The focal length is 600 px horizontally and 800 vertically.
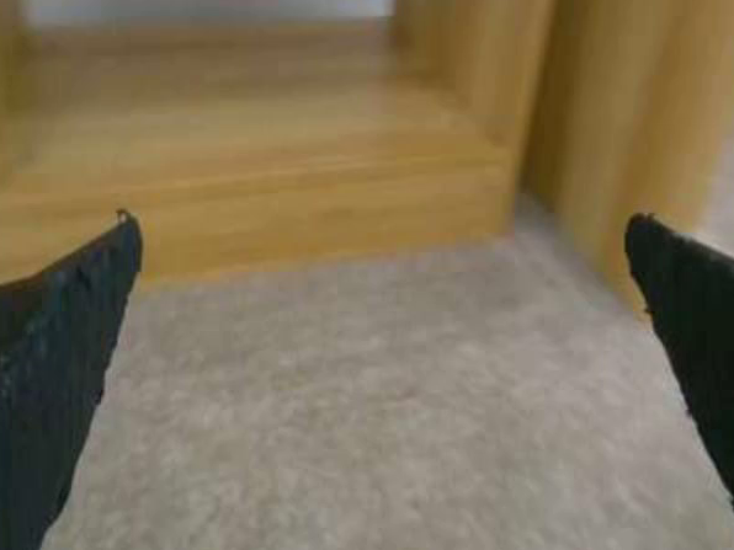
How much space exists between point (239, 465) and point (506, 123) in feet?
1.402

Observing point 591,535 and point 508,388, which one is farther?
point 508,388

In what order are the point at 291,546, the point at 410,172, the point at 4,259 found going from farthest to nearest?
the point at 410,172 → the point at 4,259 → the point at 291,546

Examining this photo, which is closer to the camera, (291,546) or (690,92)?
(291,546)

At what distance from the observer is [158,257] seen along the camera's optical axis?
2.020 feet

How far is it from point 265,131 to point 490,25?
11.28 inches

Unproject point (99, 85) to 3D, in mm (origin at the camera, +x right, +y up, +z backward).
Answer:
(-330, 175, -711)

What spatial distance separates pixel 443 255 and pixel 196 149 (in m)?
0.300

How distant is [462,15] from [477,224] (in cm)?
21.0

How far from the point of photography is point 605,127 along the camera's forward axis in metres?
0.688

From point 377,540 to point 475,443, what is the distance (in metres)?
0.121

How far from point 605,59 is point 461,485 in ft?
1.334

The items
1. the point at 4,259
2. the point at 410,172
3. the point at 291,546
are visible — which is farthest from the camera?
the point at 410,172

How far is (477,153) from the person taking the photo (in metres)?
0.712

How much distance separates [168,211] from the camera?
60.4cm

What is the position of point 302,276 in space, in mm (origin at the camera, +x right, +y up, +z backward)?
(-72, 0, -663)

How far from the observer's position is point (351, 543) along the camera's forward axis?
45.4 cm

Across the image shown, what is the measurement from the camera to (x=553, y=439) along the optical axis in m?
0.543

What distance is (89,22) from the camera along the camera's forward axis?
0.945 m

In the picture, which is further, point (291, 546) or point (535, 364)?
point (535, 364)

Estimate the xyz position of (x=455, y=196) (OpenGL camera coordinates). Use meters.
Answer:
(0.104, 0.071, -0.715)

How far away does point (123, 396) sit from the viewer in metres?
0.520

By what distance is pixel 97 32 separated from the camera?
82.3 centimetres
